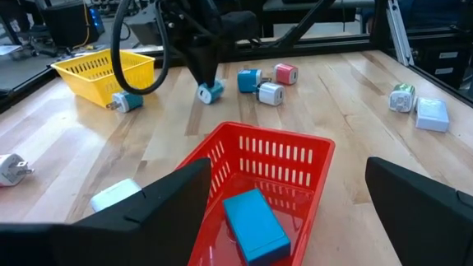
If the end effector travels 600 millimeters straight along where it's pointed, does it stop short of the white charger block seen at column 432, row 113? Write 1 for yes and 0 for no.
0

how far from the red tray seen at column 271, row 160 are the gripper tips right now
Estimated at 153 millimeters.

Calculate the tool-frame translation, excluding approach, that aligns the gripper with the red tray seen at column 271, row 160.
In gripper coordinates, pointing the fingers straight at the red tray seen at column 271, row 160 calls for a shift of 5 millimeters left and 70 millimeters down.

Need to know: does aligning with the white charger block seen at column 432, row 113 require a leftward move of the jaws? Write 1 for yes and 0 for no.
0

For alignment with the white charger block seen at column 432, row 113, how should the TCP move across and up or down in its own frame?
The gripper should go 204 millimeters right and 52 millimeters down.

